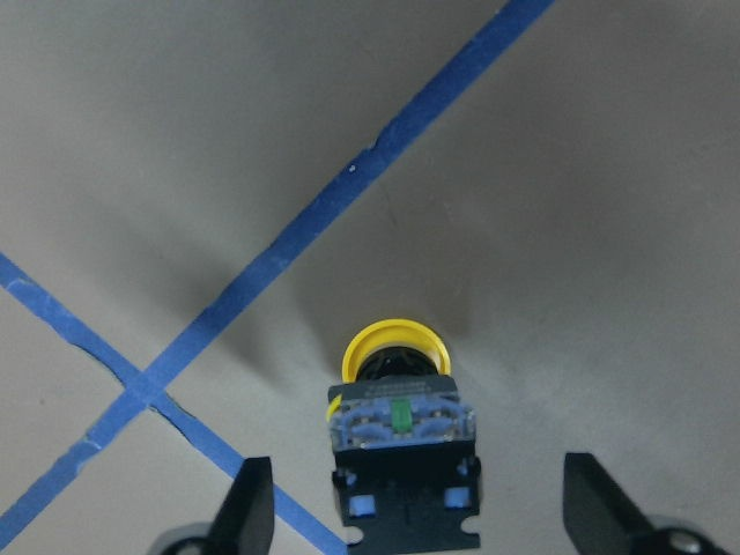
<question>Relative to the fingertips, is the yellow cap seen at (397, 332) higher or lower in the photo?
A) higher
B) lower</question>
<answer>A</answer>
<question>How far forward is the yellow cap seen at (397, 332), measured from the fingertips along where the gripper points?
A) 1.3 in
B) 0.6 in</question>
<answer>A</answer>
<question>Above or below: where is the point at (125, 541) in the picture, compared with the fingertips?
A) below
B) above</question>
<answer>A</answer>
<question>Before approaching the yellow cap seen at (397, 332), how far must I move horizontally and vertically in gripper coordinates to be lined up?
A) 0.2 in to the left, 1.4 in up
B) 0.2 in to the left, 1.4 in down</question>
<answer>A</answer>
